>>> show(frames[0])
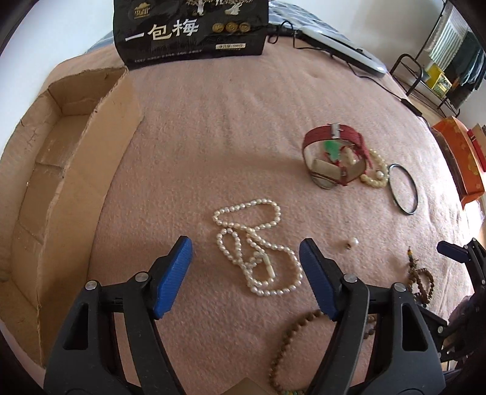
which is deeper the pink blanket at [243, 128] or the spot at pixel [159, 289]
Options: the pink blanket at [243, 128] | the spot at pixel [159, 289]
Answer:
the pink blanket at [243, 128]
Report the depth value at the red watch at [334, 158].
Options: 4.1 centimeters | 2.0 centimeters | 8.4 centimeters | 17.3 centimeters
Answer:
17.3 centimeters
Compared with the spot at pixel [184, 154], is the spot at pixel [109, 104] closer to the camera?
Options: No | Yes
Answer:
Yes
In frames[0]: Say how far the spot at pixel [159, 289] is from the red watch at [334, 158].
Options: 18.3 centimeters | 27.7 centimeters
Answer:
18.3 centimeters
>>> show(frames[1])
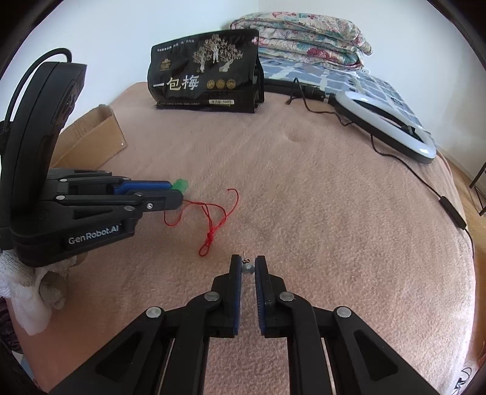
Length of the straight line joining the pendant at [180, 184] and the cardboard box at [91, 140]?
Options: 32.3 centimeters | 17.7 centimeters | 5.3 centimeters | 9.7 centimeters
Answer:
17.7 centimeters
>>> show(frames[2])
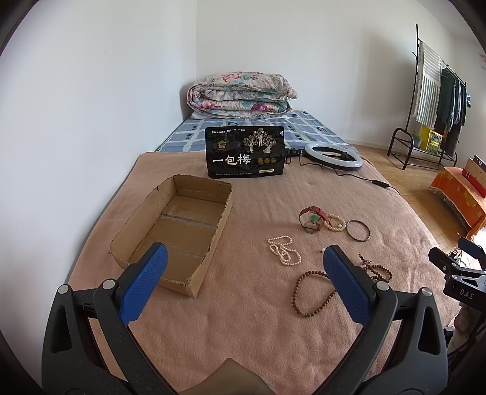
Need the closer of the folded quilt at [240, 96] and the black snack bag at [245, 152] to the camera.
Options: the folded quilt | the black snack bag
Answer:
the black snack bag
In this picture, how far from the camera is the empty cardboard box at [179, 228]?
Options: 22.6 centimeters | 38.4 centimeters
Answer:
38.4 centimeters
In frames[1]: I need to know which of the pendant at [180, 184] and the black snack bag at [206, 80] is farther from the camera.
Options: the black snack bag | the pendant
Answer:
the black snack bag
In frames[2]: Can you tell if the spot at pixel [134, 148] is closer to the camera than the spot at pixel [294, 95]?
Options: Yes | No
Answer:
Yes
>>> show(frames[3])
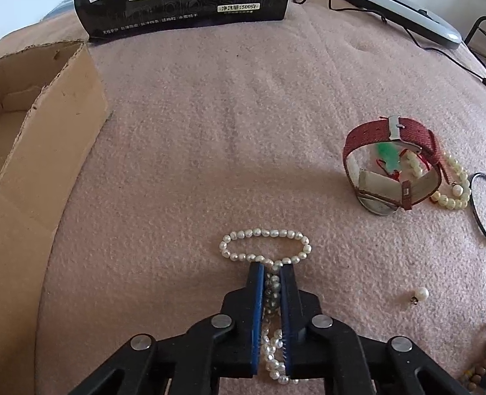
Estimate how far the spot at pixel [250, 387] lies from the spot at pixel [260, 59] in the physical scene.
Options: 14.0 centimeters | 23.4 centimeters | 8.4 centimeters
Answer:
23.4 centimeters
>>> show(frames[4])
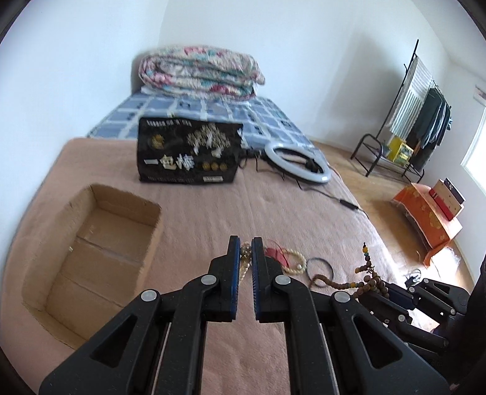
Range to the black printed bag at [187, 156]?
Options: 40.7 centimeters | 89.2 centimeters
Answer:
40.7 centimeters
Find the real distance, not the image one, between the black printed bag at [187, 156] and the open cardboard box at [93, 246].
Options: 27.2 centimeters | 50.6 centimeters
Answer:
27.2 centimeters
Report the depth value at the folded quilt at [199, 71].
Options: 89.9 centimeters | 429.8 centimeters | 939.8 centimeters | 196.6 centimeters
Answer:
89.9 centimeters
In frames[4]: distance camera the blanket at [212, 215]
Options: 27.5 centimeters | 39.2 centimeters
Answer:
39.2 centimeters
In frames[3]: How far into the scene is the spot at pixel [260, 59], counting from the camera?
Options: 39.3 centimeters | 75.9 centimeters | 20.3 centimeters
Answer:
20.3 centimeters
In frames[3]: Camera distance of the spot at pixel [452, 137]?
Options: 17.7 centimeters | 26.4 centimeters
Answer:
17.7 centimeters
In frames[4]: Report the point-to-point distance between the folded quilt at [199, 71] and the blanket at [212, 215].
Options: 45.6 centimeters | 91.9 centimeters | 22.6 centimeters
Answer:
91.9 centimeters
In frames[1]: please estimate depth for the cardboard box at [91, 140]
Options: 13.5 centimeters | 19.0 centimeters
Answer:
19.0 centimeters
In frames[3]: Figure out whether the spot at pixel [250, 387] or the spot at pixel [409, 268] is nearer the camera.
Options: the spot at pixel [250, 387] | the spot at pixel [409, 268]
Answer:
the spot at pixel [250, 387]
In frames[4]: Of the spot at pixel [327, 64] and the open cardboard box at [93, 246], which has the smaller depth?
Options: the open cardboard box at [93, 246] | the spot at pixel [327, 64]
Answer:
the open cardboard box at [93, 246]
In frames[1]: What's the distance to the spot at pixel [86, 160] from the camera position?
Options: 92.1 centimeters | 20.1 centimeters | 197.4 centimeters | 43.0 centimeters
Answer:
20.1 centimeters
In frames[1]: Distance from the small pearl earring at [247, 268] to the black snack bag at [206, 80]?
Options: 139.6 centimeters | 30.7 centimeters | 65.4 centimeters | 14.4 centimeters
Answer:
30.7 centimeters
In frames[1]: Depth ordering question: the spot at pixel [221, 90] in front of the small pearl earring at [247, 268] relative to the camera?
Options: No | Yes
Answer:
No
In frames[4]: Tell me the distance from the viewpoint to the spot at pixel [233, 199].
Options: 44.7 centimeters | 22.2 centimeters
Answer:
44.7 centimeters
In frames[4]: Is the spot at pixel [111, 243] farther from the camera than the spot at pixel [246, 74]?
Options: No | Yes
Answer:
No
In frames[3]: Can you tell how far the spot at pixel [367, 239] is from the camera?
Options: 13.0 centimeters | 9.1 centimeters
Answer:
13.0 centimeters
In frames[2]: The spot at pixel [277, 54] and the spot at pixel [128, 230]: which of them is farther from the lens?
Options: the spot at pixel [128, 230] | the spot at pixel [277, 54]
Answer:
the spot at pixel [277, 54]
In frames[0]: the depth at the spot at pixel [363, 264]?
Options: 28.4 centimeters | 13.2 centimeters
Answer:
13.2 centimeters
